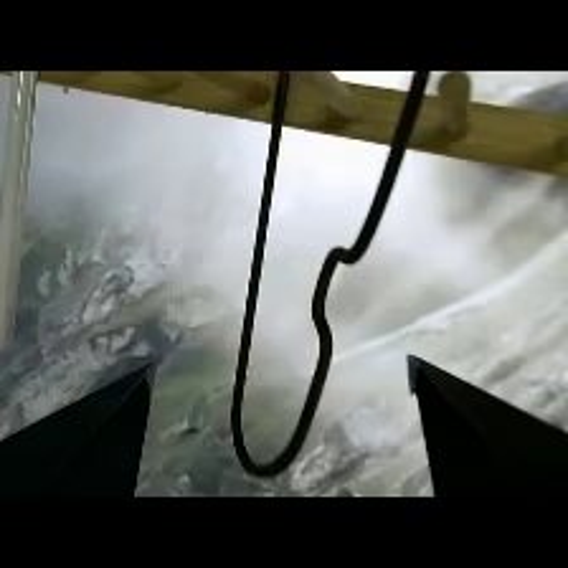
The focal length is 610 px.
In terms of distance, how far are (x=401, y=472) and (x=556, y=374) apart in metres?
0.075

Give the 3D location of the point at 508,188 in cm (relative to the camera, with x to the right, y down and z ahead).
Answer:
(9.4, -4.1, 23.5)

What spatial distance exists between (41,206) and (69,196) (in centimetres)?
1.7

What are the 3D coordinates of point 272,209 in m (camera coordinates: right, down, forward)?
(0.003, -0.037, 0.265)

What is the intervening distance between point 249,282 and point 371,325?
0.186 ft

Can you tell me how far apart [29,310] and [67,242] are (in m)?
0.042

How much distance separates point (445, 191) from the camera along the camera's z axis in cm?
24.2

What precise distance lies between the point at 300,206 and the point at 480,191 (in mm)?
73

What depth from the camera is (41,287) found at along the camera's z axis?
306mm

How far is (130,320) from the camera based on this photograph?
0.292 meters

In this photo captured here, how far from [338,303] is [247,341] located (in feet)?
0.149

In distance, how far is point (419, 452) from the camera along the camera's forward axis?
10.03 inches

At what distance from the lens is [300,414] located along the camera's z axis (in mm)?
270

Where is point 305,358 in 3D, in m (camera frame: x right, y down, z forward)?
(0.018, 0.029, 0.267)

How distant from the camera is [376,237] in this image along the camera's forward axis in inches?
9.95

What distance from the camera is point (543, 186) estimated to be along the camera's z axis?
0.759ft

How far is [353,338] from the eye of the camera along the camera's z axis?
26.0cm

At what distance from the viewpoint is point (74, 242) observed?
0.298 metres
